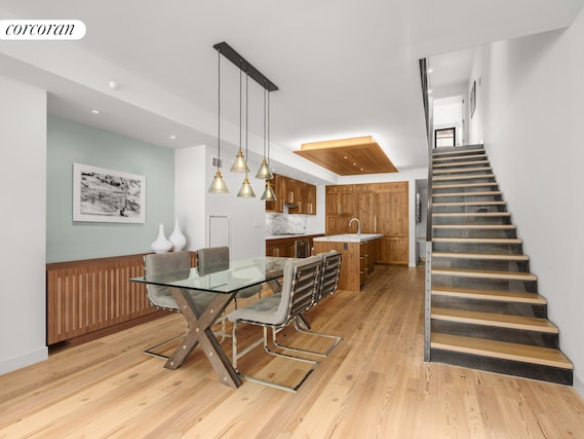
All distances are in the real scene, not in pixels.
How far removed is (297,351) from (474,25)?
9.73 feet

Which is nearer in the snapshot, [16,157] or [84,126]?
[16,157]

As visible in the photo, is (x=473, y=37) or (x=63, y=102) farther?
(x=63, y=102)

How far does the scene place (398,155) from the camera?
6181mm

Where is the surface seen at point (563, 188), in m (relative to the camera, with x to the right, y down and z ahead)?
(2.09, -0.24, 2.21)

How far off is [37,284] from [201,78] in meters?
2.34

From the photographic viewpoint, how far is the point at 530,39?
2.89 metres

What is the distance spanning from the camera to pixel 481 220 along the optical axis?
382 centimetres

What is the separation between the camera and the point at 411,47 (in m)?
2.42

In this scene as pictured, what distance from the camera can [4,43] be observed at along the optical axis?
82.4 inches

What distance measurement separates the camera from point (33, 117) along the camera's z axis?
8.34 feet

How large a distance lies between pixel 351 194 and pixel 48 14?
284 inches

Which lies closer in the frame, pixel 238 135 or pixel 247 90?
pixel 247 90

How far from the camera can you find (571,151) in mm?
2093

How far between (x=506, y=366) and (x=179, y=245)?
151 inches

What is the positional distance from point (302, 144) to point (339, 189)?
3.37 meters

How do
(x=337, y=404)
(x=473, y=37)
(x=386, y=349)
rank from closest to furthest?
(x=337, y=404)
(x=473, y=37)
(x=386, y=349)

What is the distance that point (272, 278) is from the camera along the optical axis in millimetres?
2494

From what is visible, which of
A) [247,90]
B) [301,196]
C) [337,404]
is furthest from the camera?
[301,196]

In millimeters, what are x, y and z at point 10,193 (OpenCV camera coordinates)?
(-2190, -200, 2402)

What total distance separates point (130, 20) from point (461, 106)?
992cm

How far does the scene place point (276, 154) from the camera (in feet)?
18.0

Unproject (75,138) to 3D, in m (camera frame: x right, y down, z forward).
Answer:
(-2.38, -0.89, 3.36)
